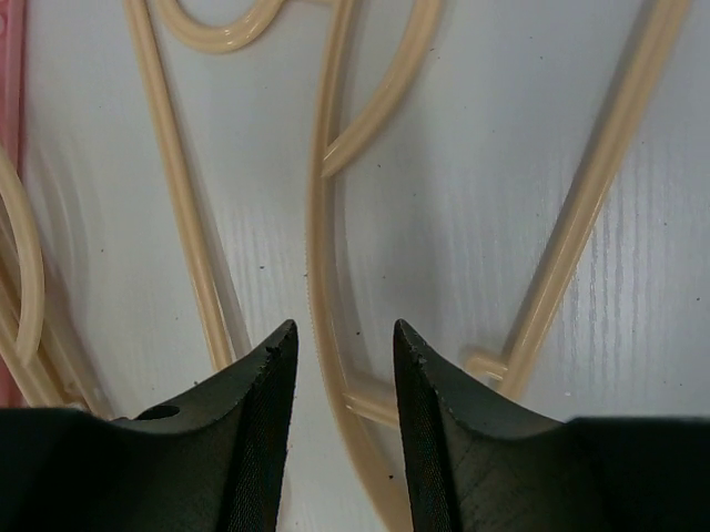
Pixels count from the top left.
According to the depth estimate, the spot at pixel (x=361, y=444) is 7.2 in from the camera.
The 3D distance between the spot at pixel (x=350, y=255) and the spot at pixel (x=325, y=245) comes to 0.4 in.
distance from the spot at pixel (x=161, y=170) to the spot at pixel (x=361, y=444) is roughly 5.9 in
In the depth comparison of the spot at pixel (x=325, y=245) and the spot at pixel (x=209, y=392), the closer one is the spot at pixel (x=209, y=392).
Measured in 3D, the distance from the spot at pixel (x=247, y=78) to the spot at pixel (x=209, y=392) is 5.5 in.
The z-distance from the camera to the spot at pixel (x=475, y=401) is 3.2 in.
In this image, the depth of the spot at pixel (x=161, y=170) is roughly 7.7 in.
